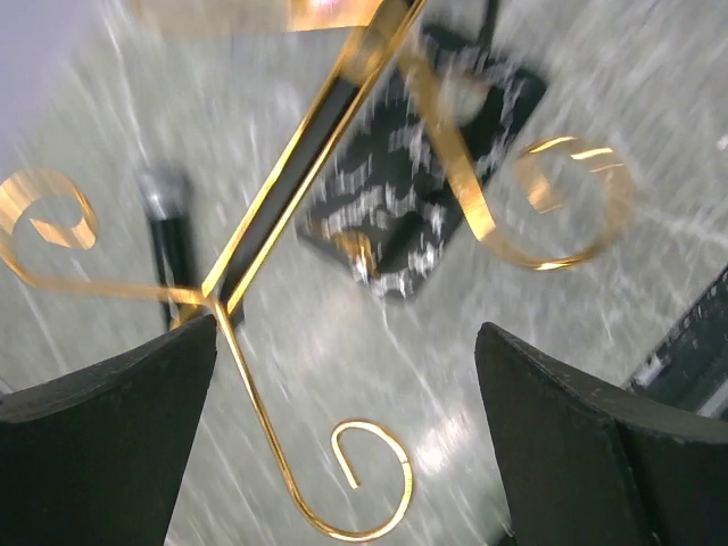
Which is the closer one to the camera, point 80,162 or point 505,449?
point 505,449

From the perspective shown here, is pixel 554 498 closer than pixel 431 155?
Yes

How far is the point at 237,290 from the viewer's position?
0.208 meters

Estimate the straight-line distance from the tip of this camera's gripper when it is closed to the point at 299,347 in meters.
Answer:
0.337

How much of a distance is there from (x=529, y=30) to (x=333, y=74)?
345 mm

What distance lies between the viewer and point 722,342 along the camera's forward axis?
41.2cm

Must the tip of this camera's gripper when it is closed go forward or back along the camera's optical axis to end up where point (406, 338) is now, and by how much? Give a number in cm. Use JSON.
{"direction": "forward", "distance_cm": 30.9}

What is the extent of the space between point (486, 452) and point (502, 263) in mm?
191

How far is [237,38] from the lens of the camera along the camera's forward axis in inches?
19.22

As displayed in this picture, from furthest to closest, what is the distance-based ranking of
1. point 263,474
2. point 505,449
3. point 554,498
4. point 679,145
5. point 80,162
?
point 80,162, point 263,474, point 679,145, point 505,449, point 554,498

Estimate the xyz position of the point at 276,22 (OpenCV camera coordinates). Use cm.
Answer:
(-9.3, -27.6, 48.1)

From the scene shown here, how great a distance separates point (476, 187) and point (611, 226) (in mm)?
136

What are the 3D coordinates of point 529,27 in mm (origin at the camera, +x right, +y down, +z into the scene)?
(167, -248, 441)

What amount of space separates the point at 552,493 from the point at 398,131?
0.401 meters

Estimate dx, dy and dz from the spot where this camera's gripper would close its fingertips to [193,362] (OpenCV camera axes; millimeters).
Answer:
(-43, 7, -20)

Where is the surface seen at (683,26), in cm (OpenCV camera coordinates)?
(30.4, -23.7, 41.9)

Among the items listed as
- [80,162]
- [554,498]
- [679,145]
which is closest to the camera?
[554,498]

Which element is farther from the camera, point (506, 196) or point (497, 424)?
point (506, 196)

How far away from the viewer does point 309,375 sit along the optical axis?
474 millimetres

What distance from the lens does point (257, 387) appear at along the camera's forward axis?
48.3cm

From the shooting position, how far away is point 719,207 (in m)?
0.414

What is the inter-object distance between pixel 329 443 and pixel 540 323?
250 millimetres

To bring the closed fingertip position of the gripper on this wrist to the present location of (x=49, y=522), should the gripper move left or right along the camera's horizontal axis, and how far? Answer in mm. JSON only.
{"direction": "left", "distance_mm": 46}

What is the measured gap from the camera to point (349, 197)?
0.449 metres

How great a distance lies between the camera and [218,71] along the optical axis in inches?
19.34

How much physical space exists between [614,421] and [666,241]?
43.6 cm

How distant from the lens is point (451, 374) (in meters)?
0.452
